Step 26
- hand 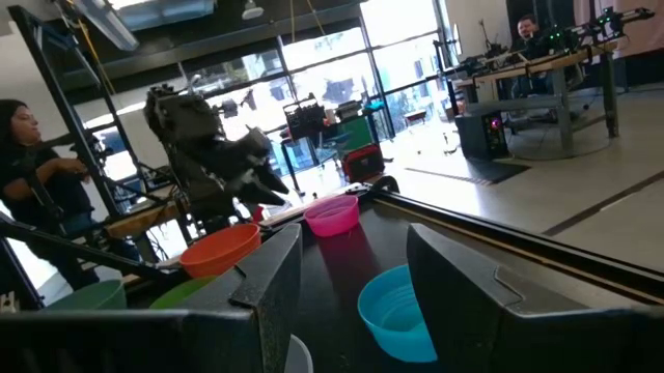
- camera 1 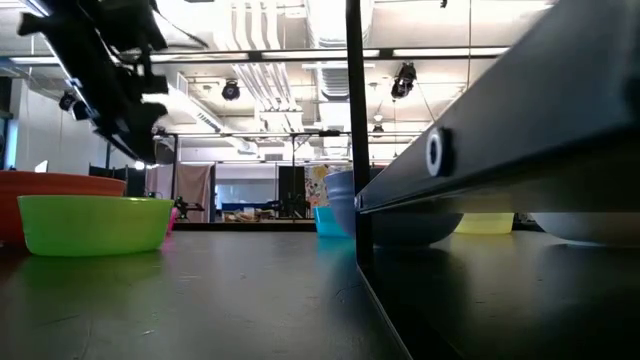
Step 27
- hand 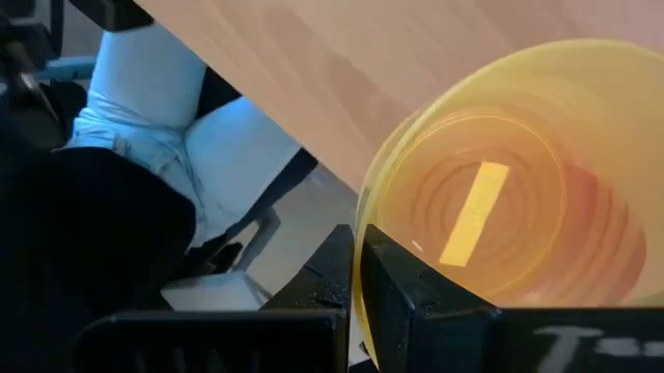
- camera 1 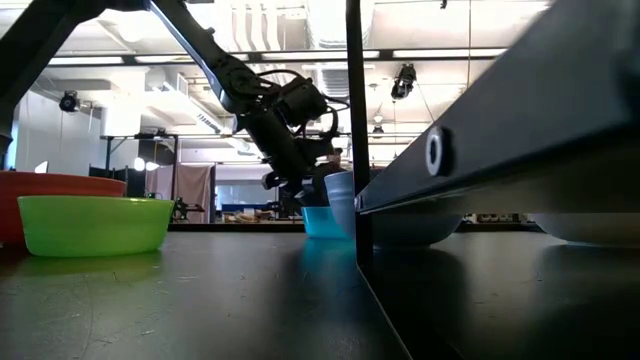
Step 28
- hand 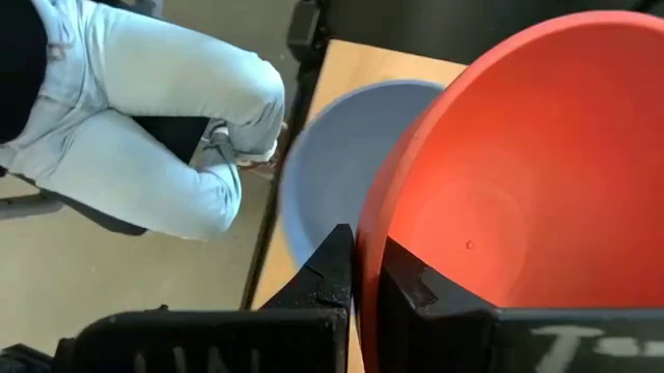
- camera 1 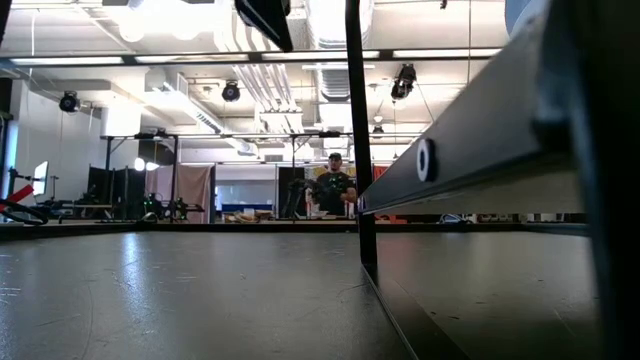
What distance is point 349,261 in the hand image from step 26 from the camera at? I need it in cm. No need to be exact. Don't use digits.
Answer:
fifty-two centimetres
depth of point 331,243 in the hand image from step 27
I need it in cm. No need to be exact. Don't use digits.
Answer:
nine centimetres
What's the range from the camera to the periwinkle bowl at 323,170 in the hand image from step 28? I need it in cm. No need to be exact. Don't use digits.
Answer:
twenty-three centimetres
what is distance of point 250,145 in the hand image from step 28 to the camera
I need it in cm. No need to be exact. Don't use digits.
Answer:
seventy-nine centimetres
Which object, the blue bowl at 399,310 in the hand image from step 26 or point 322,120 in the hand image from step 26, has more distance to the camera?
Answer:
point 322,120 in the hand image from step 26
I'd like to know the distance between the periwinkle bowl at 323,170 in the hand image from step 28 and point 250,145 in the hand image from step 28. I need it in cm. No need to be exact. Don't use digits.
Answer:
fifty-nine centimetres
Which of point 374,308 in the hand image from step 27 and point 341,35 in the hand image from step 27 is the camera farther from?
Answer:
point 341,35 in the hand image from step 27
